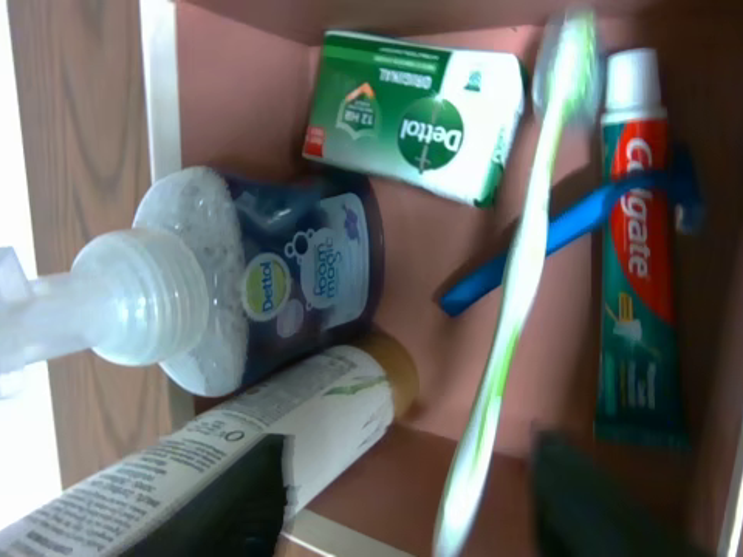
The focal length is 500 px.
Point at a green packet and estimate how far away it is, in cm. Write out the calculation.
Location: (417, 102)
Edge pixels: (403, 180), (429, 46)
Size in the image = sqrt((429 - 403)**2 + (180 - 46)**2) = 136 px
Physical size ~ 5.1 cm
Depth = focal length * physical size / size in the image = 500 * 5.1 / 136 = 18.8 cm
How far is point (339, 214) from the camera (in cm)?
20.8
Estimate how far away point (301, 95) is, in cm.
23.7
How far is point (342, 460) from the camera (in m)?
0.19
